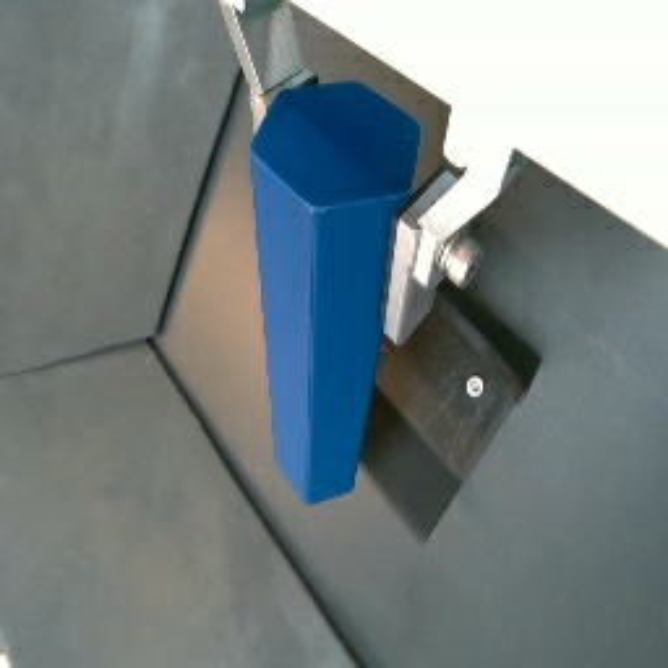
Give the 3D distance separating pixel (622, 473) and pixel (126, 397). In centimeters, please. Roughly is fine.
Around 41 cm
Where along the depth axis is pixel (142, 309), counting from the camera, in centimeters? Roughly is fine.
Around 41 cm
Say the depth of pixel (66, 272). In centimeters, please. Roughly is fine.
Around 39 cm
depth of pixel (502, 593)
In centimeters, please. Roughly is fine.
Around 26 cm
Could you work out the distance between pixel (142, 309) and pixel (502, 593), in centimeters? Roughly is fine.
Around 37 cm
